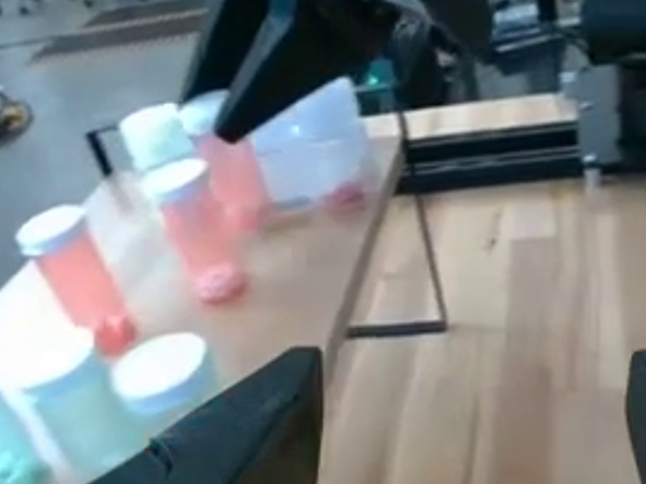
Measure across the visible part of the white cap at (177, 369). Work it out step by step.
Physical span ~ 2.7 cm
Edges: (116, 391), (211, 357)
Span in the image = sqrt((211 - 116)**2 + (391 - 357)**2) = 101 px
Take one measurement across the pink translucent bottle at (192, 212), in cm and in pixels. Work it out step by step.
Physical span ~ 6.5 cm
Edges: (169, 165), (234, 297)
Span in the image = sqrt((234 - 169)**2 + (297 - 165)**2) = 147 px
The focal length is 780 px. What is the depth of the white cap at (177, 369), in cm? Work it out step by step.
Distance = focal length * physical span / span in the image = 780 * 2.7 / 101 = 20.9 cm
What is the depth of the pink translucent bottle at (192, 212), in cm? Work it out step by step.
Distance = focal length * physical span / span in the image = 780 * 6.5 / 147 = 34.5 cm
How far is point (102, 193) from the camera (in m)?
0.489
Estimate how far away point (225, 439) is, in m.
0.076
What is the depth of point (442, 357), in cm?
52.1
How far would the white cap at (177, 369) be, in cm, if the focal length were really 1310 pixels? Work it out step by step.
Distance = focal length * physical span / span in the image = 1310 * 2.7 / 101 = 35.0 cm
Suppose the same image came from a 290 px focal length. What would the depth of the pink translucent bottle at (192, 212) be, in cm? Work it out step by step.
Distance = focal length * physical span / span in the image = 290 * 6.5 / 147 = 12.8 cm
